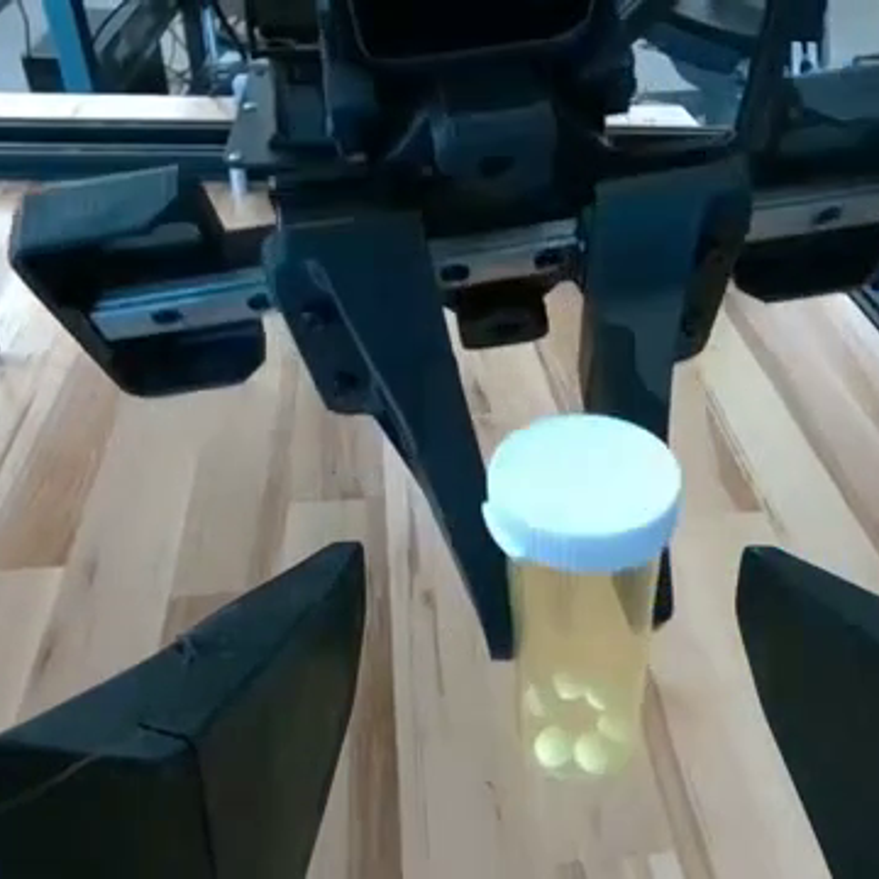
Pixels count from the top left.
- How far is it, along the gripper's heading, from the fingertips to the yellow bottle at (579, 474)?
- About 8 millimetres.
